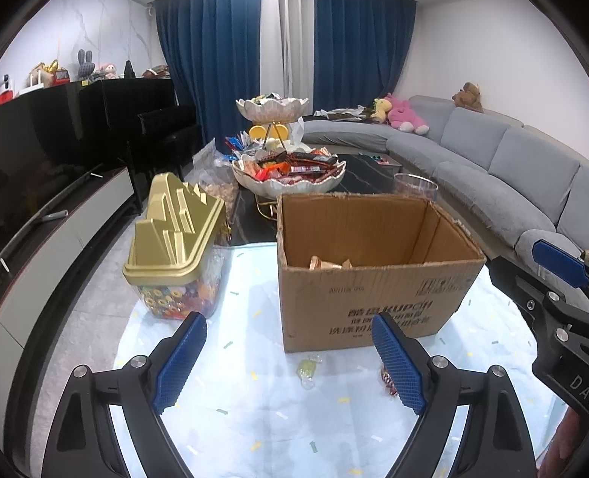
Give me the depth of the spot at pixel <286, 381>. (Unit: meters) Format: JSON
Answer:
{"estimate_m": 0.24}
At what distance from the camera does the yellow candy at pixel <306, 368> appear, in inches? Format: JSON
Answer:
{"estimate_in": 10}
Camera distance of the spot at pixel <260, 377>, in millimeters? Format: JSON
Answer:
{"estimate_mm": 242}
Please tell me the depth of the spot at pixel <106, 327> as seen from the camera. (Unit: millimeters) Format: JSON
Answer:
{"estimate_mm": 686}
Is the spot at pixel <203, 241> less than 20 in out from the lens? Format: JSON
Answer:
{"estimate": true}
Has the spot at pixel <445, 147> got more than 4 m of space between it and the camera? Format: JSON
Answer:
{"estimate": false}
